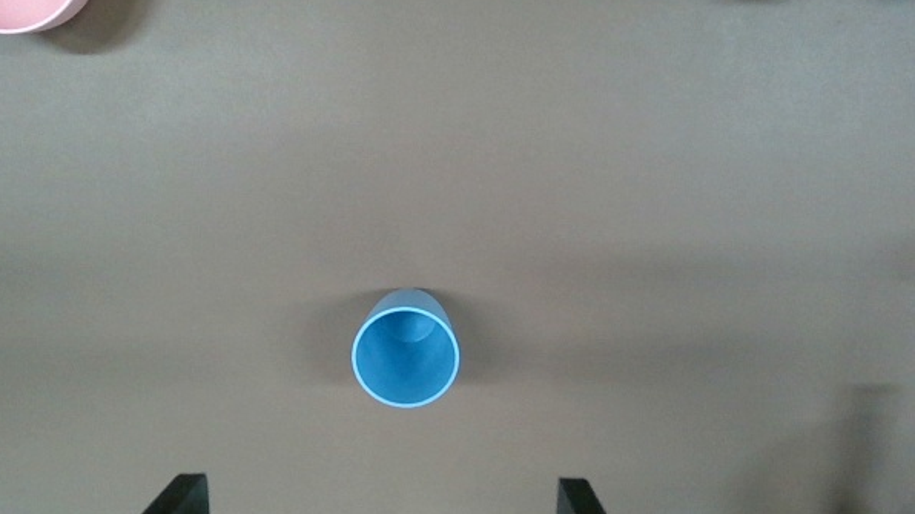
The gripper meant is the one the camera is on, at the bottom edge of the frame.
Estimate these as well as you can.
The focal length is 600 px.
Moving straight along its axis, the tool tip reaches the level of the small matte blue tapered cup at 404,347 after 36.3 cm.
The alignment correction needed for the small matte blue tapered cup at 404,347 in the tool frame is 0.6 cm left and 4.5 cm down.
